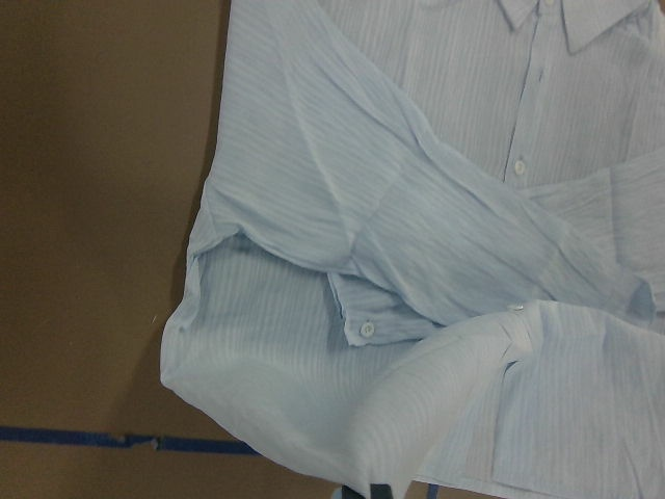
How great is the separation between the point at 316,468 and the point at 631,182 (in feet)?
1.452

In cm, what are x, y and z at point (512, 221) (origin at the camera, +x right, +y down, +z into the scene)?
(16.0, -2.7, 43.0)

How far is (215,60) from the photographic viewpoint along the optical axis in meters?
0.347

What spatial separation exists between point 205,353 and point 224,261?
0.227 feet

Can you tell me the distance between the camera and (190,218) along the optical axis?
349 millimetres

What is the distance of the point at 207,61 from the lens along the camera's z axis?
0.345m

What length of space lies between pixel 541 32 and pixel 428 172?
0.542 ft

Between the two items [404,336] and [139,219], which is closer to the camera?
[139,219]

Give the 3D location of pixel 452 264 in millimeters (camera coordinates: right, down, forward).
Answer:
(102, 10, 415)

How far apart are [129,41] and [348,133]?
0.167 m

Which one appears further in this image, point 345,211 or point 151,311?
point 345,211

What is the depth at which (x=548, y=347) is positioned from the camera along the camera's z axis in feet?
1.173

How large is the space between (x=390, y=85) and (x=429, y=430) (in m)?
0.274

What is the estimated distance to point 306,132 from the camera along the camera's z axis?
1.210 ft

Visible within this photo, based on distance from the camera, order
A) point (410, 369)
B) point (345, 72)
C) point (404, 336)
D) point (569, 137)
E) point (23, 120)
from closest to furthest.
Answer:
point (410, 369) → point (23, 120) → point (345, 72) → point (404, 336) → point (569, 137)

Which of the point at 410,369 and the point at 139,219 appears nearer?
the point at 410,369

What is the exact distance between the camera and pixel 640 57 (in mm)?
460

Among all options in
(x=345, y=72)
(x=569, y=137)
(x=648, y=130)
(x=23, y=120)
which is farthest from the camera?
(x=648, y=130)

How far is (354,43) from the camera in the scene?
1.224ft

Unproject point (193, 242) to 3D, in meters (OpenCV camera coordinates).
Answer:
(-0.101, -0.007, 0.349)

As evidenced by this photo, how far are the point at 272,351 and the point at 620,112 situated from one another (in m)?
0.393

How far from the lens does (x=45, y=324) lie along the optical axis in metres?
0.325

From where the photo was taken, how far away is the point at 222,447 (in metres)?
0.368
